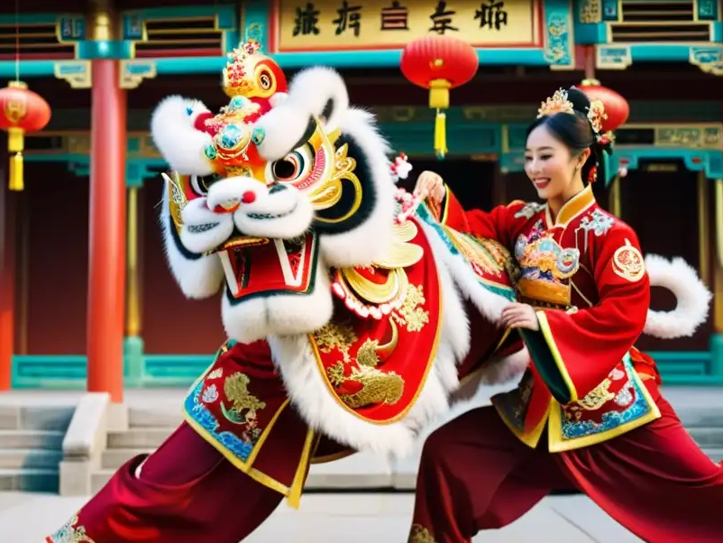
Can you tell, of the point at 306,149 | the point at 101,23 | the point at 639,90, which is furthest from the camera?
the point at 639,90

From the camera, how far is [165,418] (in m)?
6.93

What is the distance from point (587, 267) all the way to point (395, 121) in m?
7.16

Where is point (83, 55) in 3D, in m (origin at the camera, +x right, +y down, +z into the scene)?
(-2.43, -1.89, 7.77)

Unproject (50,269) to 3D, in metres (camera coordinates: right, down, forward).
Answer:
(-3.74, -0.03, 10.63)

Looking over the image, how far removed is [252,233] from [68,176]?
8.84 metres

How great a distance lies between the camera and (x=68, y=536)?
282 centimetres

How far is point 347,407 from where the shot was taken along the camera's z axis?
262 cm

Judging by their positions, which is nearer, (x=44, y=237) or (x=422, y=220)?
(x=422, y=220)

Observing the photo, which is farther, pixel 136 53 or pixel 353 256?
pixel 136 53

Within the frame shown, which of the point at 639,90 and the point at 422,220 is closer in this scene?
the point at 422,220

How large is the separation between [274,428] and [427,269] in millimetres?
717

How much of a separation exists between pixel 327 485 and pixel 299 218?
12.9ft

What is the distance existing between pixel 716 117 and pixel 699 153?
17.8 inches

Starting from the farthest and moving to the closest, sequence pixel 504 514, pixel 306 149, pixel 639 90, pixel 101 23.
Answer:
pixel 639 90 > pixel 101 23 > pixel 504 514 > pixel 306 149

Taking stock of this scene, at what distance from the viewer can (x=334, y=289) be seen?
2.64m

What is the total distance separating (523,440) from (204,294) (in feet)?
3.87

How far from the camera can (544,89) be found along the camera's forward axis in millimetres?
9757

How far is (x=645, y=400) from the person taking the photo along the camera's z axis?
9.51ft

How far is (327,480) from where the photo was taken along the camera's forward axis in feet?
20.0

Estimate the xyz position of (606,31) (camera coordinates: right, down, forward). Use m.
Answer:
(2.08, -2.04, 7.43)

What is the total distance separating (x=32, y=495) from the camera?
20.4 ft

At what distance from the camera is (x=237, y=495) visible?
291cm
